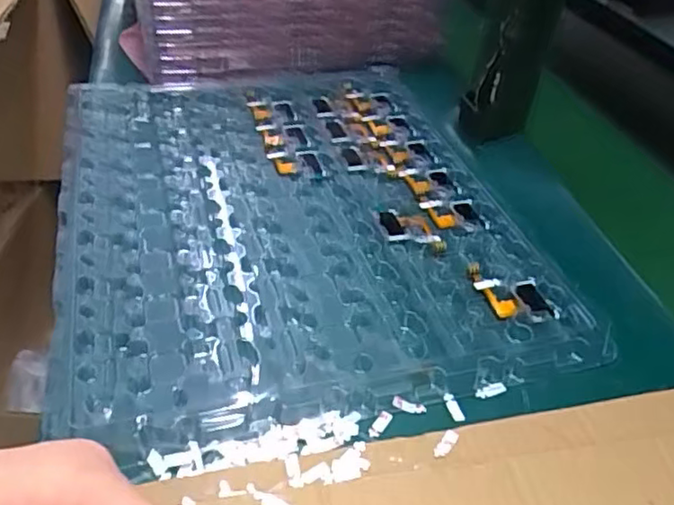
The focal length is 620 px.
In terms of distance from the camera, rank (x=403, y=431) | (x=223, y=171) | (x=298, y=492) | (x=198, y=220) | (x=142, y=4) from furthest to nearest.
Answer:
1. (x=142, y=4)
2. (x=223, y=171)
3. (x=198, y=220)
4. (x=403, y=431)
5. (x=298, y=492)

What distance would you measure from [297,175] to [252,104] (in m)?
0.122

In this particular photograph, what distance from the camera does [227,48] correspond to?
585mm

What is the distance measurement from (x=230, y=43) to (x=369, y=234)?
10.98 inches

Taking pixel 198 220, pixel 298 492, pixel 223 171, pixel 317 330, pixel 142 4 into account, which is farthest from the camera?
pixel 142 4

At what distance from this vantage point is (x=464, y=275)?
15.62 inches

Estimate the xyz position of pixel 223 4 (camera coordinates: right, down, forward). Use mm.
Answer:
(-103, -225, 559)

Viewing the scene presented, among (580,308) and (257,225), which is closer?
(580,308)

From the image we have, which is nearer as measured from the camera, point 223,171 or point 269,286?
point 269,286

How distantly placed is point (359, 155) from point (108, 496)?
38.5cm

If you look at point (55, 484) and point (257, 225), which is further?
point (257, 225)

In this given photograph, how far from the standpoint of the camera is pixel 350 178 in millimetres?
478

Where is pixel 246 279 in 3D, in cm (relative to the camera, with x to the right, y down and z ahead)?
(-5.6, 1.6, 38.0)

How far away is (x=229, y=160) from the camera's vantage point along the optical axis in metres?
0.486

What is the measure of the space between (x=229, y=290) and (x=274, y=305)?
2.8cm

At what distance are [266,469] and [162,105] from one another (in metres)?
0.358

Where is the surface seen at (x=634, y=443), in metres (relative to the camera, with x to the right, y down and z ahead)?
(0.144, 0.093, 0.300)

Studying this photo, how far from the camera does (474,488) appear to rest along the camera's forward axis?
27.9 centimetres

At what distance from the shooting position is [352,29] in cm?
62.0

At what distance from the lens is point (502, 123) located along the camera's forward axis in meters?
0.518

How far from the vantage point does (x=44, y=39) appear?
2.156ft

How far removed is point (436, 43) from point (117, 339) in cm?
46.8

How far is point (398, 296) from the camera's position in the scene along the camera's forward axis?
1.230 ft
